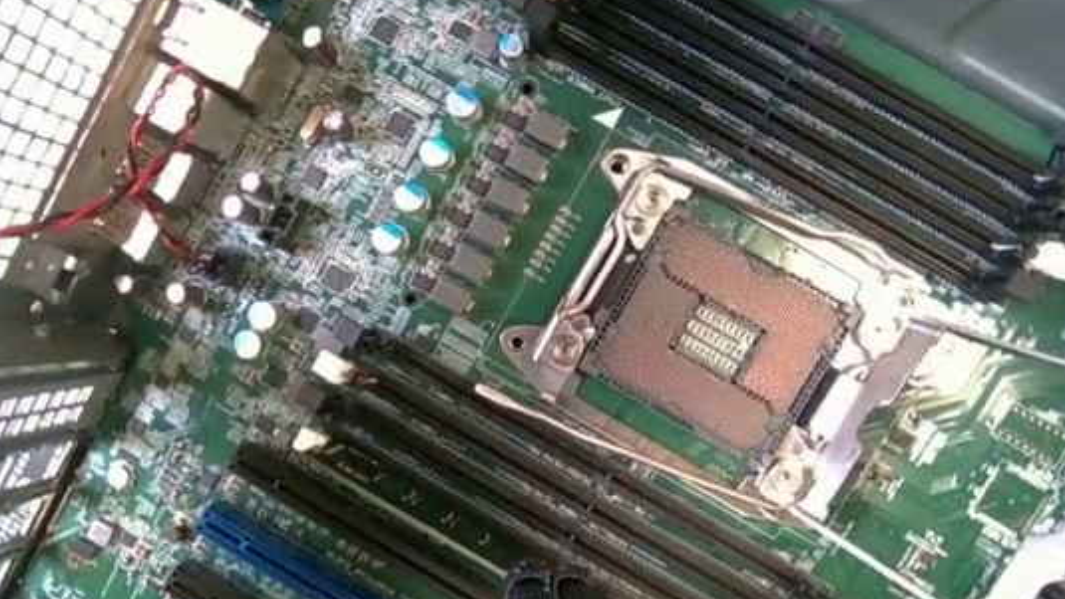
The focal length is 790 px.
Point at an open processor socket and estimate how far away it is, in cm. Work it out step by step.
Pixel: (725, 335)
Edge pixels: (583, 265), (885, 404)
Size in the image = sqrt((885 - 583)^2 + (404 - 265)^2) = 332 px
Real size ≈ 8.7 cm
Distance = focal length * real size / size in the image = 790 * 8.7 / 332 = 20.7 cm
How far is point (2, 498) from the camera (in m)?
0.207
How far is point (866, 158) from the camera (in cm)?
20.7
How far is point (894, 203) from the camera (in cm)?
20.7
